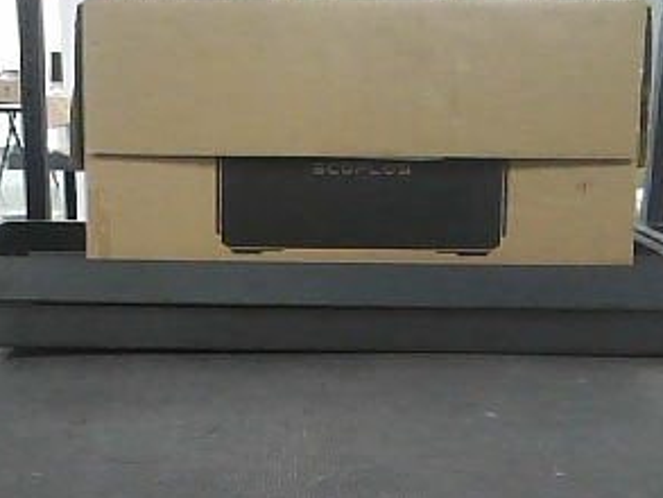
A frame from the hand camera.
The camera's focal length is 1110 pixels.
how wide would u say the cardboard box at (259,130) is
Measure in centimeters. Tell me briefly.
Answer:
21.1 centimeters wide.
What does the cardboard box at (259,130) measure lengthwise? Measure in centimeters. Tell me briefly.
Answer:
Approximately 46.2 centimeters.
how far away is the cardboard box at (259,130) from the camera in this shot
Measure in centimeters. Tell me briefly.
Answer:
Estimated at 91.1 centimeters.
